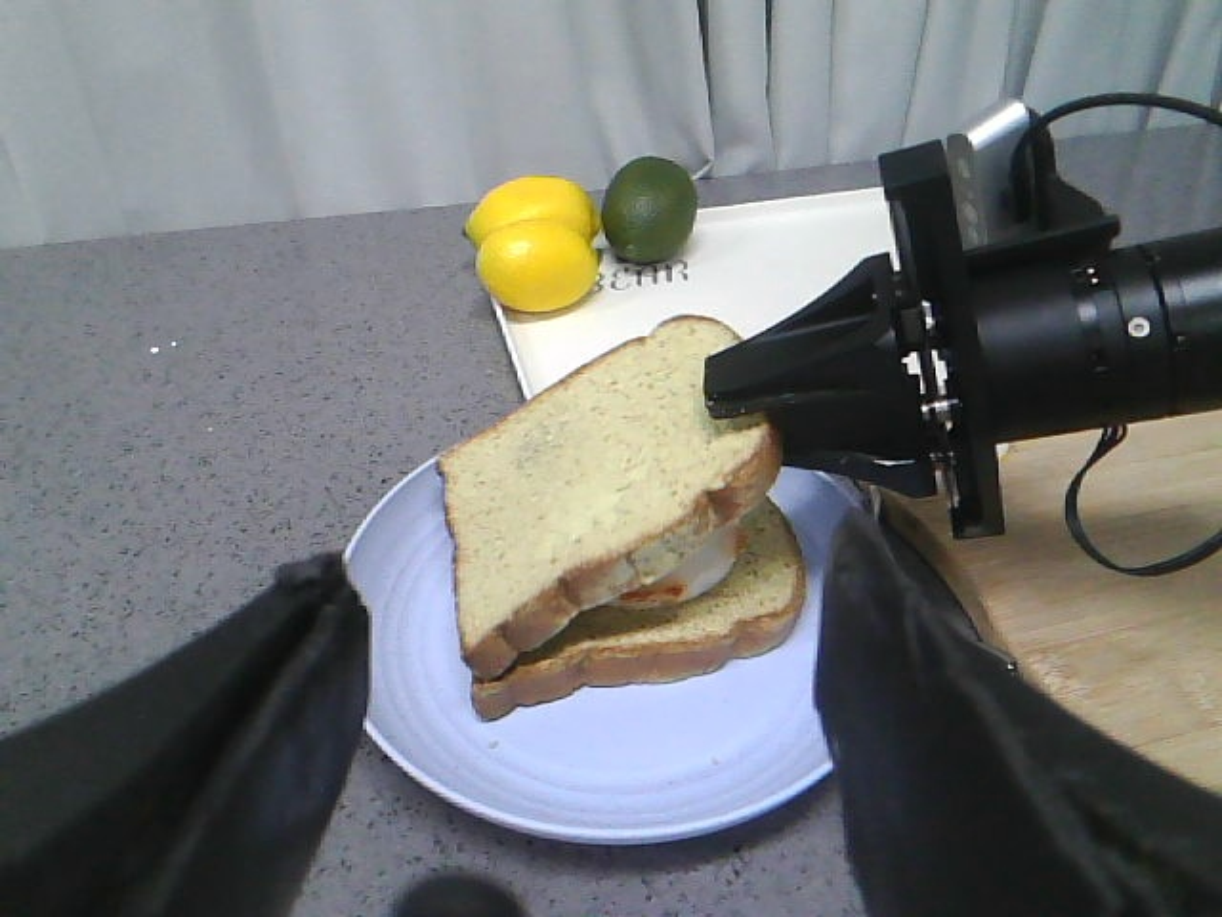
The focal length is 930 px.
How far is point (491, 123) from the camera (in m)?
0.733
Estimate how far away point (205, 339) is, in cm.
58.9
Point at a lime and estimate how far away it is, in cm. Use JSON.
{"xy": [650, 205], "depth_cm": 62.2}
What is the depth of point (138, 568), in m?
0.425
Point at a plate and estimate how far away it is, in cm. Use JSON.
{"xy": [571, 746], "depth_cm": 34.0}
